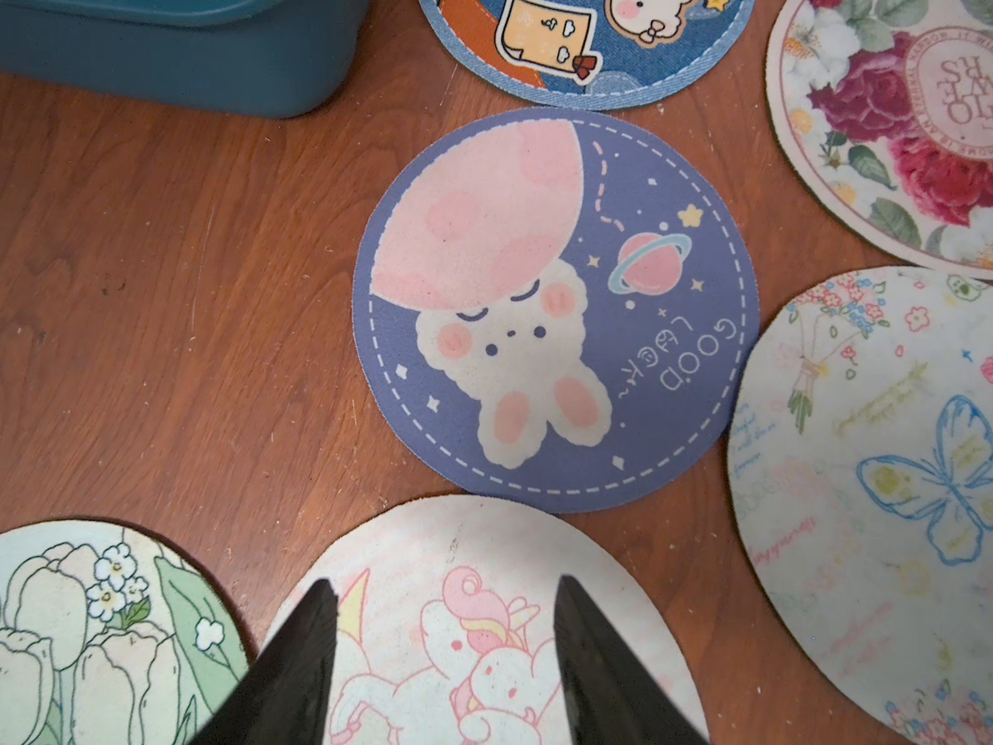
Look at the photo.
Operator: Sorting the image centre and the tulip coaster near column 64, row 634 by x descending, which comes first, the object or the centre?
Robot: the centre
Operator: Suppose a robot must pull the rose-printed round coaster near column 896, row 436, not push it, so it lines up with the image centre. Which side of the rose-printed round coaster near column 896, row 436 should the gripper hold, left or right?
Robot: left
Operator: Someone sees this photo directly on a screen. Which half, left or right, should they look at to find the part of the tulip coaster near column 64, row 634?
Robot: left
